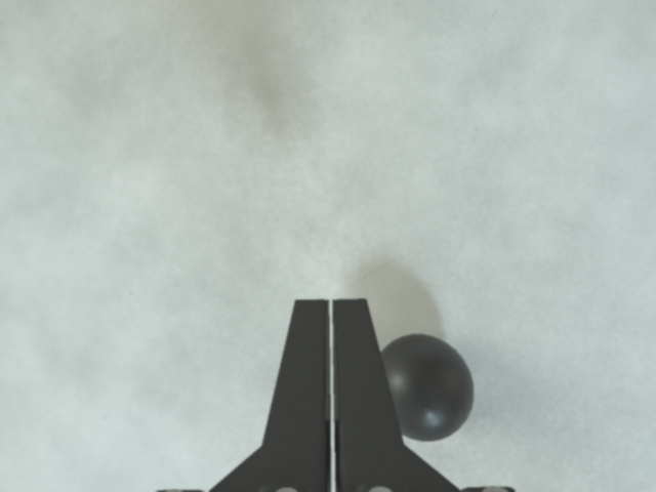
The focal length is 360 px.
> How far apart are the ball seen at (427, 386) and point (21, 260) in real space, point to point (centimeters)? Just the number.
21.4
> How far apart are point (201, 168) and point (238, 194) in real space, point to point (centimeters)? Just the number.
2.2
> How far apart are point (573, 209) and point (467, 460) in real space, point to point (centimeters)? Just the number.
12.0
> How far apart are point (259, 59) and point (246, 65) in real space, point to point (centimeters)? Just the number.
0.7
